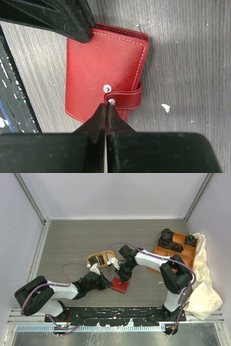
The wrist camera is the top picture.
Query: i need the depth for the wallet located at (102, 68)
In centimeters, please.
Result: 13.9
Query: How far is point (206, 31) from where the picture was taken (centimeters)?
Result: 12.2
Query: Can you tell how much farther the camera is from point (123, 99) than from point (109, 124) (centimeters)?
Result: 5.1
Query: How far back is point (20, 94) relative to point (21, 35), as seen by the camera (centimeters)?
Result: 4.1
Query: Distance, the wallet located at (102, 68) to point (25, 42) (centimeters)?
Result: 11.8
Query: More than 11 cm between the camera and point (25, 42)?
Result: yes
